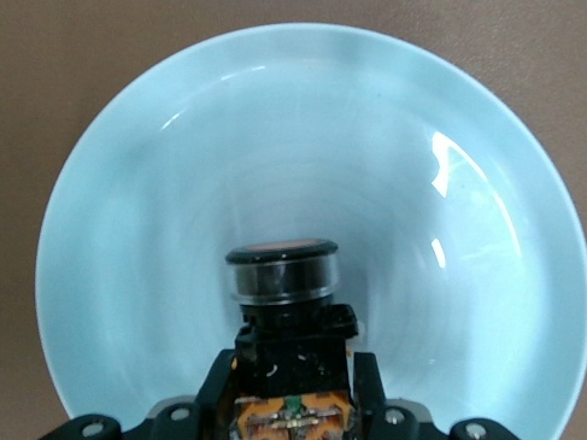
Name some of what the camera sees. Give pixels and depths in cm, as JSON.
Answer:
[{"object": "orange switch", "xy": [289, 369], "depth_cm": 13.8}]

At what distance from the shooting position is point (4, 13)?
0.18 meters

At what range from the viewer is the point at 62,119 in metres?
0.18

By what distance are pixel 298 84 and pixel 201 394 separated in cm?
9.9

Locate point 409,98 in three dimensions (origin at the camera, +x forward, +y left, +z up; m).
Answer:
(0.147, -0.037, 0.039)

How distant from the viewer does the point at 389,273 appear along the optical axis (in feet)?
0.53

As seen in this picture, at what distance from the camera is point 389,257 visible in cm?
16.1

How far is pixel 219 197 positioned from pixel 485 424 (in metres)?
0.11

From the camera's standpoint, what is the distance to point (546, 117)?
0.485ft

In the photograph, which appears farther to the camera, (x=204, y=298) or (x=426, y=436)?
(x=204, y=298)

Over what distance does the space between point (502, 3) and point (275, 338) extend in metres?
0.13

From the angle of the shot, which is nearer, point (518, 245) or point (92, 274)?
point (518, 245)

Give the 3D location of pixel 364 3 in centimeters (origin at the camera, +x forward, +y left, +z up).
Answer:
(15.3, -2.4, 7.3)

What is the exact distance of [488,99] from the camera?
134mm

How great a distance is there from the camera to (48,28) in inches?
6.88

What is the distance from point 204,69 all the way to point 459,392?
0.14 m

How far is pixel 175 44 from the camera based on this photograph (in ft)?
0.55

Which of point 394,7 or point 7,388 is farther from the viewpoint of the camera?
point 7,388
